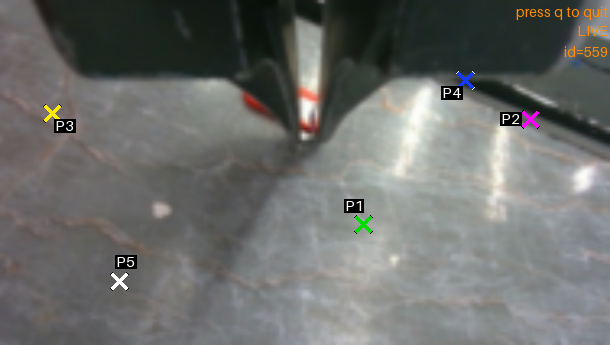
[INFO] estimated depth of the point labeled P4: 20.8 centimeters
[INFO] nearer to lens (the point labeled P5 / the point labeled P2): the point labeled P5
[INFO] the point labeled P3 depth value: 13.6 centimeters
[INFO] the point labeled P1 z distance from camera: 13.8 centimeters
